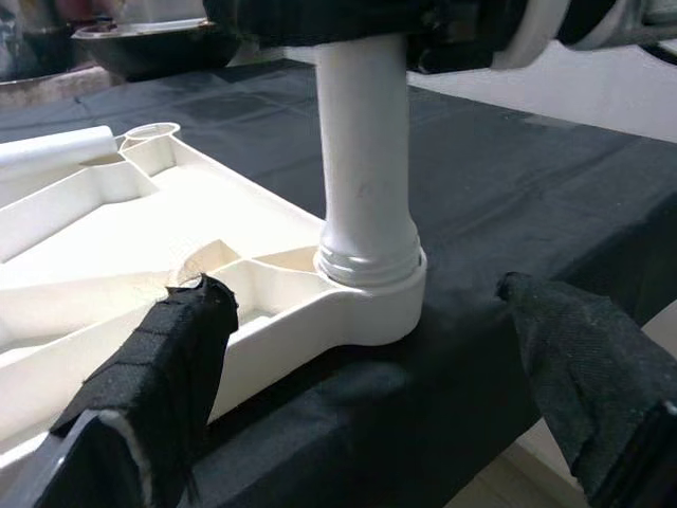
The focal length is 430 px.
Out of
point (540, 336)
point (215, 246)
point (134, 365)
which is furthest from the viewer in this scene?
point (215, 246)

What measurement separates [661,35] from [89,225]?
1.084ft

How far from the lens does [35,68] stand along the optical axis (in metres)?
0.962

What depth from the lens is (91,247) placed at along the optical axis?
0.857ft

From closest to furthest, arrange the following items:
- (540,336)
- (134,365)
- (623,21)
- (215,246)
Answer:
1. (134,365)
2. (540,336)
3. (623,21)
4. (215,246)

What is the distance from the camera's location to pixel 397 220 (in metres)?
0.184

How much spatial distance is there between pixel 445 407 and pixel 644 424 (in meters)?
0.149

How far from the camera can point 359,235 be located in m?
0.184

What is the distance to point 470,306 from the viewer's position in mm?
218

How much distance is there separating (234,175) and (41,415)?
8.37 inches

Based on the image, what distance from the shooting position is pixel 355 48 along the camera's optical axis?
0.145 metres

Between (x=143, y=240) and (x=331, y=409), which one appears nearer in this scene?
(x=331, y=409)

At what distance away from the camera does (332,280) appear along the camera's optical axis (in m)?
0.195

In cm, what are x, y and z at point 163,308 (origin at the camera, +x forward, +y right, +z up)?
(8.1, -3.3, -1.0)

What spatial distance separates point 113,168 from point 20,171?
67 mm

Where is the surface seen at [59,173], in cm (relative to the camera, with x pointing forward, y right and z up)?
(34.1, -22.4, 6.6)

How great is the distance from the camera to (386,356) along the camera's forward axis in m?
0.200

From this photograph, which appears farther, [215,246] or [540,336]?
[215,246]

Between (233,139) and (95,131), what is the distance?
0.489ft

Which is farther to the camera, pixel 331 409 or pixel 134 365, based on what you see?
pixel 331 409

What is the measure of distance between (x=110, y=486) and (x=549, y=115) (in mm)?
601

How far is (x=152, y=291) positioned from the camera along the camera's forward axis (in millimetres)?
195

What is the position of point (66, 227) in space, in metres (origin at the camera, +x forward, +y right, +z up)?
(0.287, -0.184, 0.019)
